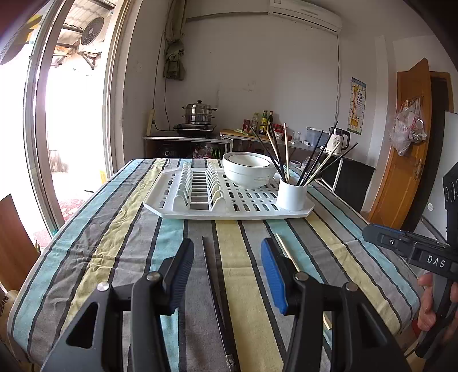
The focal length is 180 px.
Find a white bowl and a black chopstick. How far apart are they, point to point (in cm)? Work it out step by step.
White bowl: pixel (248, 169), depth ~ 41.4 cm
Black chopstick: pixel (302, 174), depth ~ 38.6 cm
Gap in the image plane ~ 12.8 cm
Depth gap = 41.4 - 38.6 = 2.8 cm
Straight-line distance = sqrt(gap in the image plane**2 + depth gap**2) = sqrt(12.8**2 + 2.8**2) = 13.1 cm
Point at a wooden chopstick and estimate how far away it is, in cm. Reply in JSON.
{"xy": [326, 320], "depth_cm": 15.3}
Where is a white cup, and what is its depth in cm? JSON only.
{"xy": [291, 197], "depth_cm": 36.5}
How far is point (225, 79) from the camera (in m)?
1.483
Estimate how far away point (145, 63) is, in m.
0.981
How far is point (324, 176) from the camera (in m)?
1.675
